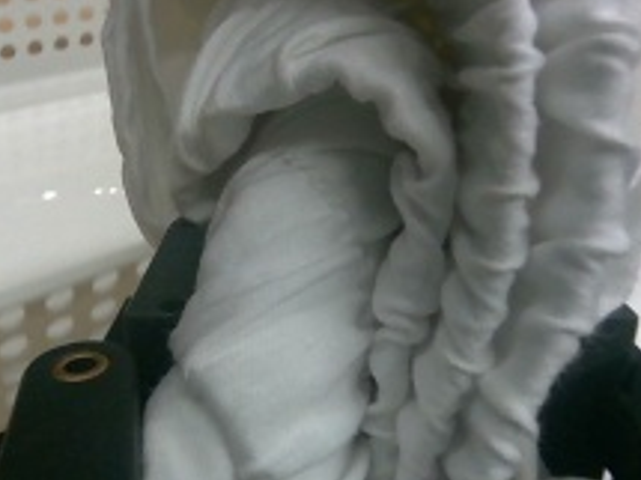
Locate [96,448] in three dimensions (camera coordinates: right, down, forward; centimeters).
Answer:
(-2.1, 1.9, 5.9)

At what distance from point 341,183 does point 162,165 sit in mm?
35

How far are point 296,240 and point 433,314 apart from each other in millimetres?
17

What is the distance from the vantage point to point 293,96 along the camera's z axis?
0.233 ft

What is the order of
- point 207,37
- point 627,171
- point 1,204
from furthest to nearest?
point 1,204 > point 207,37 > point 627,171

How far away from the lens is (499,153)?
62 millimetres

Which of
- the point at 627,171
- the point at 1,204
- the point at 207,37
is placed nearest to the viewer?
the point at 627,171

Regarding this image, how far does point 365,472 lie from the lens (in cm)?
7.3

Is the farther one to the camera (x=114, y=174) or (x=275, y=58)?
(x=114, y=174)

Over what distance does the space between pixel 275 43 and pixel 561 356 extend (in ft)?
0.15

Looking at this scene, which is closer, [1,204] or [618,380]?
[618,380]

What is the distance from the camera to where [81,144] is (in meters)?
0.33

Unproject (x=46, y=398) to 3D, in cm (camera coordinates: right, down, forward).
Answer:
(-2.8, 1.6, 6.5)

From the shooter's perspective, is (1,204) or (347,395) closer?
(347,395)

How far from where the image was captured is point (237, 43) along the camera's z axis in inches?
2.97

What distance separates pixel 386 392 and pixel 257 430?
15mm

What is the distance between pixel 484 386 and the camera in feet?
0.22

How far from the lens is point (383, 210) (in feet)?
0.24

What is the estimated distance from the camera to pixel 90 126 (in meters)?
0.34

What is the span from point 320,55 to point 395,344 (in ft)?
0.10

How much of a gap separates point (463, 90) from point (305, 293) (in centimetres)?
2.7

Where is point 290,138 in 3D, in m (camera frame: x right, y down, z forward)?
(-0.004, -0.012, 0.076)

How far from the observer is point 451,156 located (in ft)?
0.22
